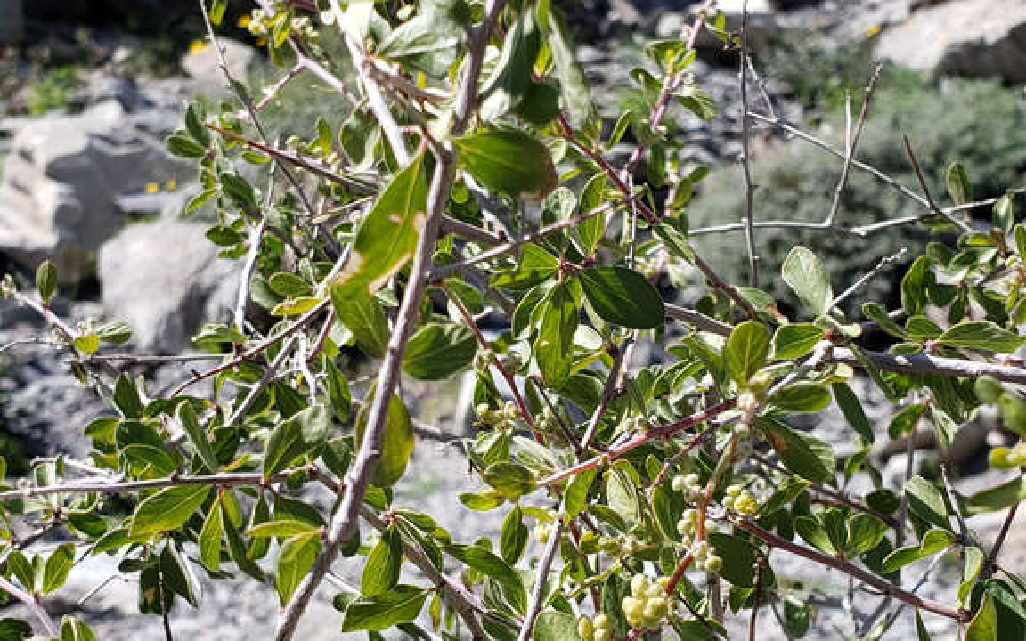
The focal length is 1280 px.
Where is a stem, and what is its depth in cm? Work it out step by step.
Pixel: (854, 572)
Opposite edges: (734, 522), (968, 620)
Size in pixels = sqrt((968 - 734)^2 + (620 - 522)^2) = 254 px
Real size: about 6.6 cm
Depth = focal length * real size / size in pixels = 1280 * 6.6 / 254 = 33.3 cm
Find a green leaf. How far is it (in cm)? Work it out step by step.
Pixel: (385, 234)
Opposite edges: (346, 298), (423, 154)
Size in pixels = sqrt((423 - 346)^2 + (298 - 154)^2) = 163 px
Real size: about 3.2 cm
Depth = focal length * real size / size in pixels = 1280 * 3.2 / 163 = 25.1 cm
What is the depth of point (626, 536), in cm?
34.5
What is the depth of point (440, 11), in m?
0.270
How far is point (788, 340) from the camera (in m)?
0.340
